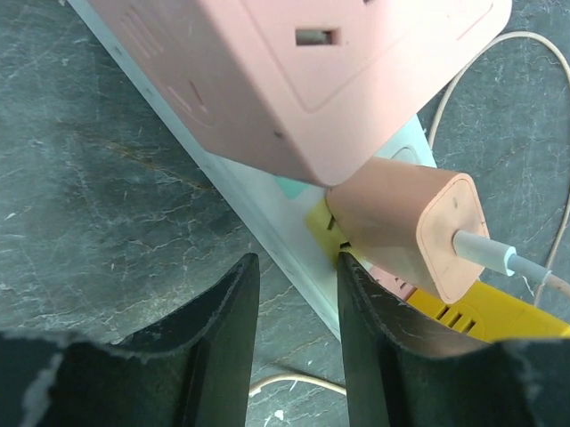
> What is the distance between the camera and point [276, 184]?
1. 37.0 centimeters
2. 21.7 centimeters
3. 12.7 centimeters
3
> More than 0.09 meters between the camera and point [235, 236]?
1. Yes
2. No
1
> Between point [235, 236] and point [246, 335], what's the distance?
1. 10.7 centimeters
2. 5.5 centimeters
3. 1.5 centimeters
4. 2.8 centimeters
2
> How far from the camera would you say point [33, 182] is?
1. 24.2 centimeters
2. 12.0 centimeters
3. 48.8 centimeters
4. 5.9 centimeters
2
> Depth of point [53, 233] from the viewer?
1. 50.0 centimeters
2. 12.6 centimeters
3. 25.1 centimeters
2
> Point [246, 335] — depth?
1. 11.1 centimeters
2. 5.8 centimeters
1
